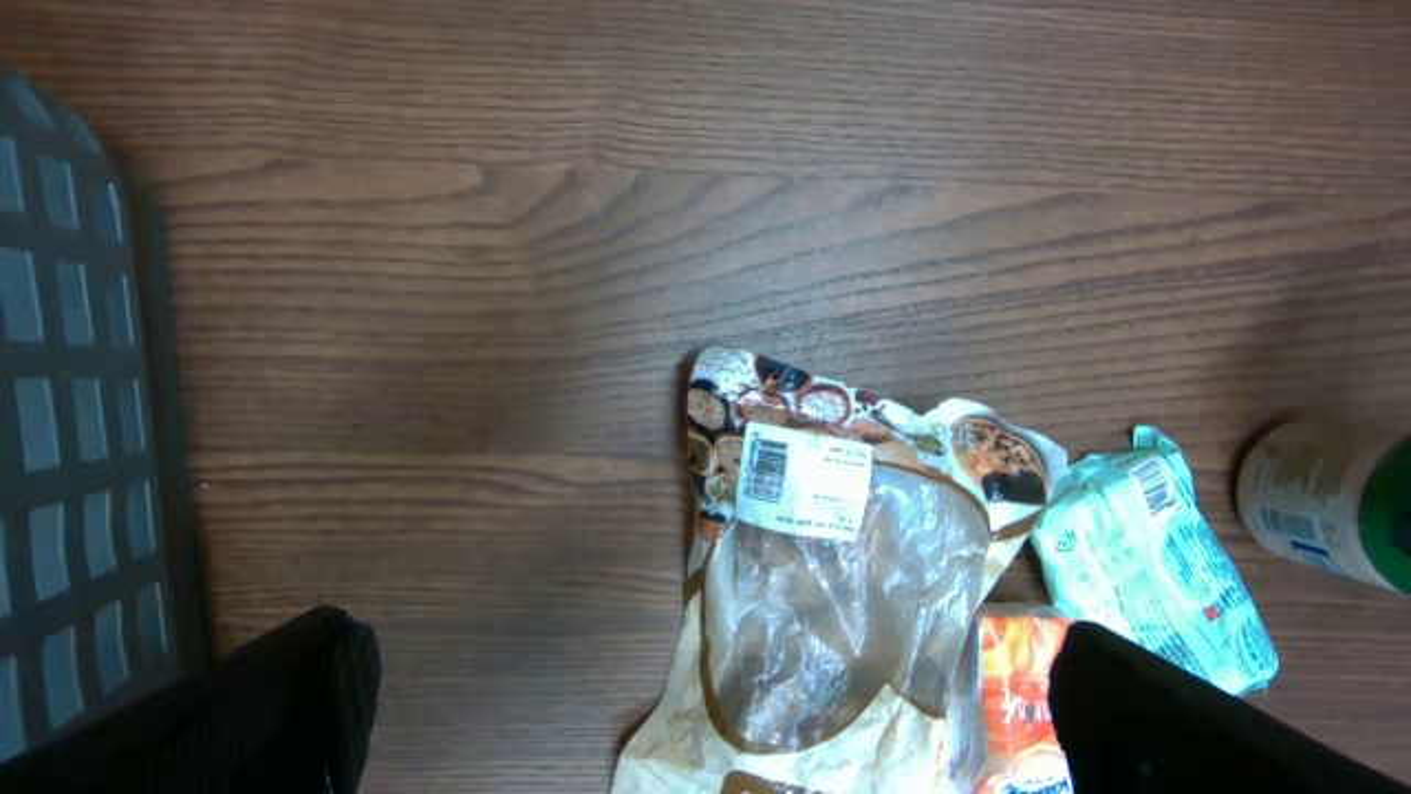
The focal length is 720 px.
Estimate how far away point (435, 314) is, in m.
0.30
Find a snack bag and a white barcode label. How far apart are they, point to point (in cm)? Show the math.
Snack bag: pixel (860, 495), depth ≈ 27.0 cm
White barcode label: pixel (805, 470), depth ≈ 27.0 cm
Gap across the image ≈ 2.3 cm
Depth gap = 27.0 − 27.0 = 0.0 cm
Distance = √(gap across the image² + depth gap²) = √(2.3² + 0.0²) = 2.3 cm
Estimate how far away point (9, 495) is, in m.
0.18
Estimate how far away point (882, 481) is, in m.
0.27
